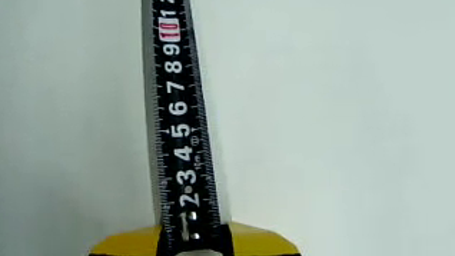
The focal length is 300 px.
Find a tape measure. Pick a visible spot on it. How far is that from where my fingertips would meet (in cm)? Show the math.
Where the fingertips would meet: pixel (195, 223), depth: about 12.5 cm
Tape measure: pixel (189, 203), depth: about 11.7 cm
Ahead = object depth - fingertip depth = 11.7 - 12.5 = -0.8 cm
Right of the fingertips: about -0.3 cm
Down from the fingertips: about -1.3 cm
Total distance = sqrt(ahead^2 + right^2 + down^2) = sqrt((-0.8)^2 + (-0.3)^2 + (-1.3)^2) = 1.6 cm
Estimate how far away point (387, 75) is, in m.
0.15
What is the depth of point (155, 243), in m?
0.09
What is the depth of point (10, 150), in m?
0.14
